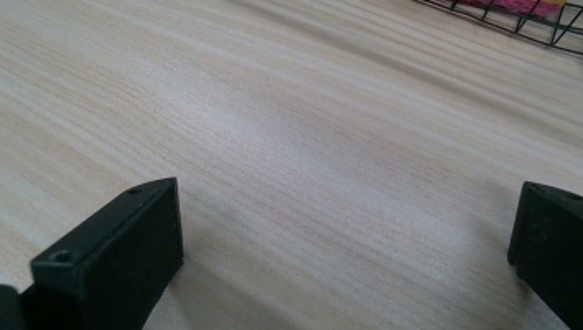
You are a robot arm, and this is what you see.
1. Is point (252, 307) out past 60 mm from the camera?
yes
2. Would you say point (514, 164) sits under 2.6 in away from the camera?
no
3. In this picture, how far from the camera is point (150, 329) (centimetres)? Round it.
Roughly 9 cm.
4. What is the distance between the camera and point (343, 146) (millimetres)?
About 113 mm.
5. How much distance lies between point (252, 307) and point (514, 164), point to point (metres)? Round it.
Roughly 0.09 m in a straight line.
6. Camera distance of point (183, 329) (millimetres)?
About 90 mm.
